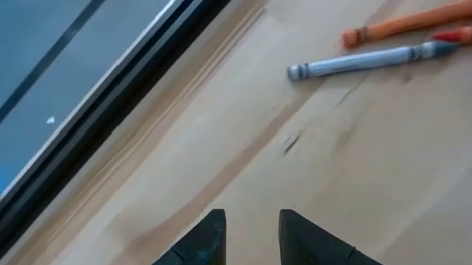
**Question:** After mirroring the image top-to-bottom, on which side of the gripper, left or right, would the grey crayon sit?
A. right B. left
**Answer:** A

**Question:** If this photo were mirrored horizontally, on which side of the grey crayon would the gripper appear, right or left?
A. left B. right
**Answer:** B

